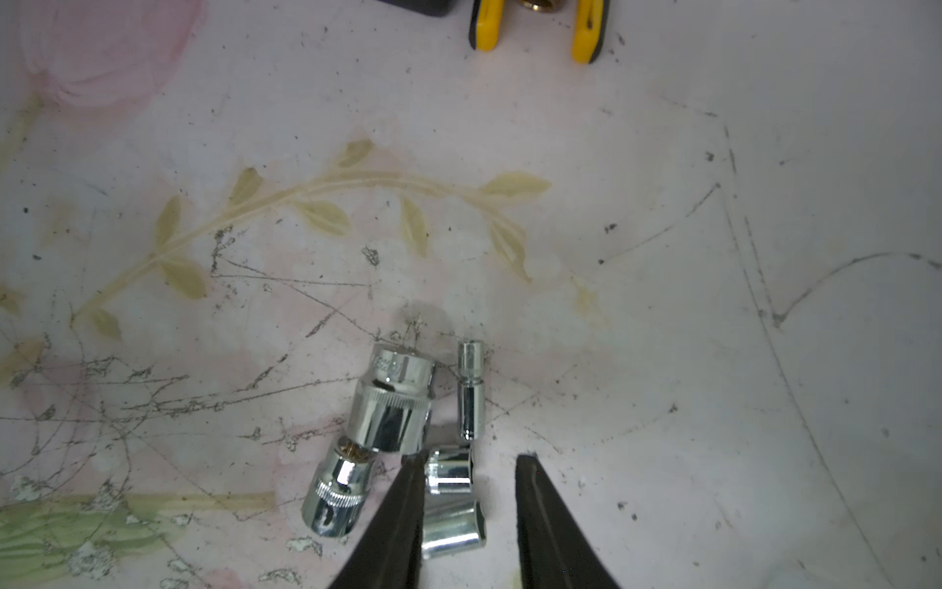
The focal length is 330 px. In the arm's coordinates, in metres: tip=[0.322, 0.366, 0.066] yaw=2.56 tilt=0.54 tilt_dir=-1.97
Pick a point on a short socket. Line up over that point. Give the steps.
Short socket: at (449, 477)
Where the gripper would land: (479, 424)
Gap right in the picture ≈ -0.011 m
Gap up in the picture ≈ -0.017 m
Picture right, in the arm's axes = (cos(yaw), sin(yaw)) = (cos(2.56), sin(2.56)) = (-0.836, 0.549)
Picture up, in the arm's axes = (-sin(yaw), cos(yaw)) = (-0.549, -0.836)
Move = gap right × picture right + gap up × picture up = -0.011 × (-0.836, 0.549) + (-0.017) × (-0.549, -0.836) = (0.019, 0.008) m
New position = tip + move = (0.322, 0.366) + (0.019, 0.008) = (0.341, 0.374) m
Distance to move = √(0.019² + 0.008²) = 0.021 m
Lined up to begin with (within 0.02 m)? 0.021 ≥ 0.02, so no
